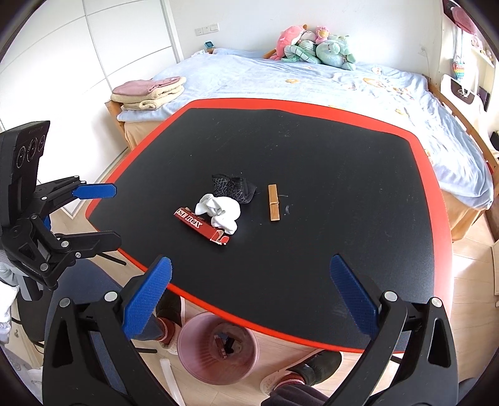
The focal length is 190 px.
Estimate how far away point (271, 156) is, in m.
0.347
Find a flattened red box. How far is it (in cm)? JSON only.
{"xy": [199, 225], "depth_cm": 25.6}
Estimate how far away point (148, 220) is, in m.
0.292
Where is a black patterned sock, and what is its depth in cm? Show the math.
Position in the image: (232, 187)
Edges: (212, 182), (254, 194)
Size in the image = √((254 - 212)² + (194 - 182)²) = 44 px
Actual size ≈ 6.6 cm
Depth = focal length · actual size / size in the image = 190 · 6.6 / 44 = 28.5 cm
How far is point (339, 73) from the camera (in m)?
0.844
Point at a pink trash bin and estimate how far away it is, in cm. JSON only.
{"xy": [218, 348], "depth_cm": 50.7}
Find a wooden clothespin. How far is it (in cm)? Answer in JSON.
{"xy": [273, 202], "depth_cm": 27.2}
